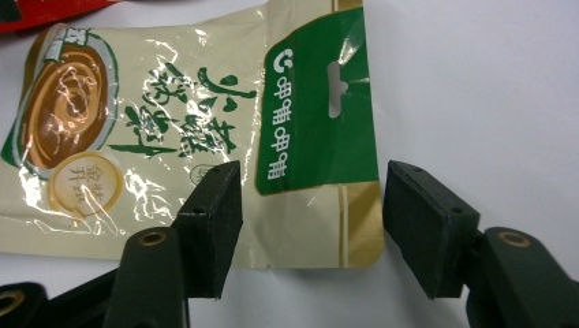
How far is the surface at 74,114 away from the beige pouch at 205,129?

approx. 59 millimeters

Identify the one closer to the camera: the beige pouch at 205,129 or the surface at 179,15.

the beige pouch at 205,129

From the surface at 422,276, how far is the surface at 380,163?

approx. 52 millimeters

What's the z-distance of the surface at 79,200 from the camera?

approx. 119 millimeters

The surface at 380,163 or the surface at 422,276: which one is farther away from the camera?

the surface at 380,163

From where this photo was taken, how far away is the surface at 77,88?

approx. 133 millimeters

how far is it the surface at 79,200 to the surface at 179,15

approx. 114 millimeters

